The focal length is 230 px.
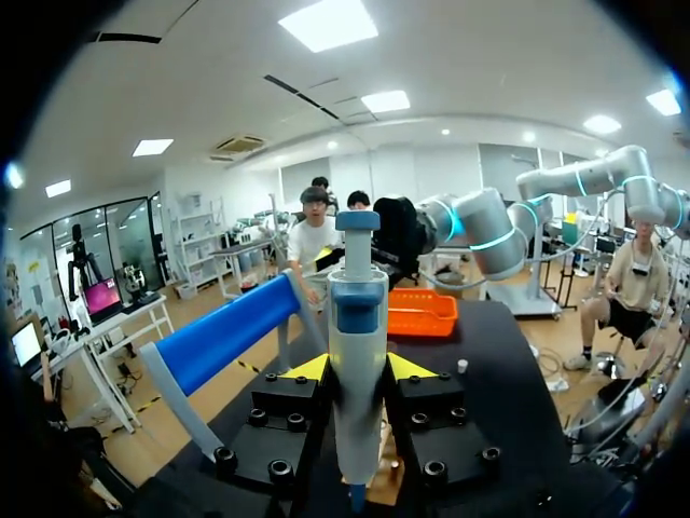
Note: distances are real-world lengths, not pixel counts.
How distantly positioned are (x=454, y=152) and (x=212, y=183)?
18.220 feet

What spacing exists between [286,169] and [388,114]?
12.667 feet

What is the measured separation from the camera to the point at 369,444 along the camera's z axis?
0.09 metres

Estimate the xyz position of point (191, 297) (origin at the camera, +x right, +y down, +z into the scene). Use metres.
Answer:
(-2.967, 0.499, 3.346)

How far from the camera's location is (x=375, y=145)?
15.606 ft

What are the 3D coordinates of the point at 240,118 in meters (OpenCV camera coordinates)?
(-1.590, -2.102, 2.368)

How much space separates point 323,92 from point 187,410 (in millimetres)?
3072

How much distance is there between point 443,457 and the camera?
1.78 inches

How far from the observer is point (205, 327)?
23.2cm

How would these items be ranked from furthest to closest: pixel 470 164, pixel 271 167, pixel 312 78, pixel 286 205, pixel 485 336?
pixel 286 205 > pixel 271 167 > pixel 470 164 > pixel 312 78 > pixel 485 336

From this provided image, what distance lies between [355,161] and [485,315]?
5.46 metres

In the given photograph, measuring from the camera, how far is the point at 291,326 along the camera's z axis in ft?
7.59

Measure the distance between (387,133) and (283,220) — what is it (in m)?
2.60

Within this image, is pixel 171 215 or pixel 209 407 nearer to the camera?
pixel 209 407

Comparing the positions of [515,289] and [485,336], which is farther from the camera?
[515,289]

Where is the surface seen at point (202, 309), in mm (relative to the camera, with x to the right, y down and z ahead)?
(-2326, 599, 2875)

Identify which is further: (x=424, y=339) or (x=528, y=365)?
(x=424, y=339)

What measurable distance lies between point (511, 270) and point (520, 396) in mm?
269

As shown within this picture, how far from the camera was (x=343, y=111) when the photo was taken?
286.3 cm

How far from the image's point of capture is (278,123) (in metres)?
2.92

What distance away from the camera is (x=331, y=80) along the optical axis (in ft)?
6.20

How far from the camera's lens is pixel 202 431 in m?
0.17

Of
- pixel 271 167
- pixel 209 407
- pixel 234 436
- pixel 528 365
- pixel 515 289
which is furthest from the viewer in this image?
pixel 271 167
